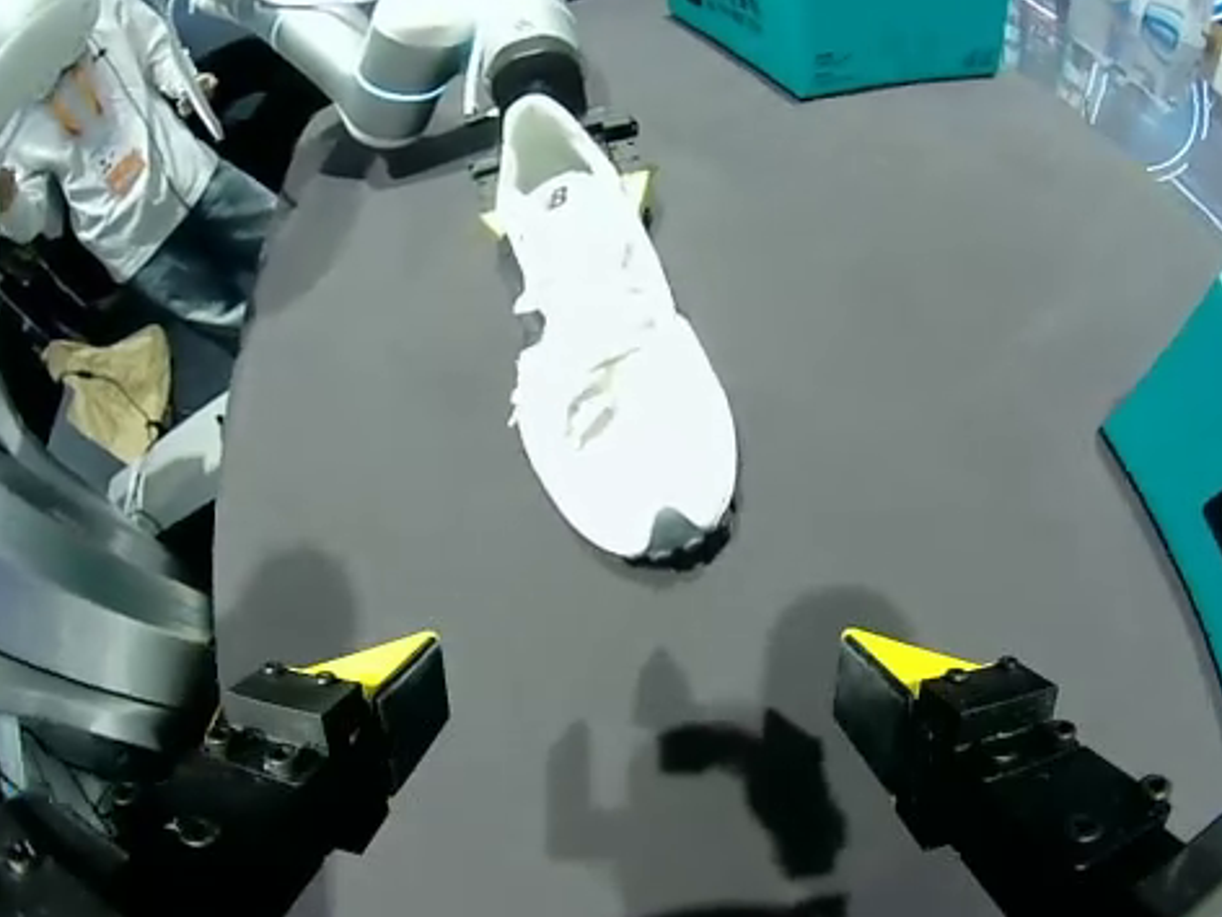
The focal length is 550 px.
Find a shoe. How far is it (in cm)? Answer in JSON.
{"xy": [620, 418], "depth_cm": 24.9}
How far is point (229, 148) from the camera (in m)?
1.715
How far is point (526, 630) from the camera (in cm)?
27.1
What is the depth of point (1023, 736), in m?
0.062
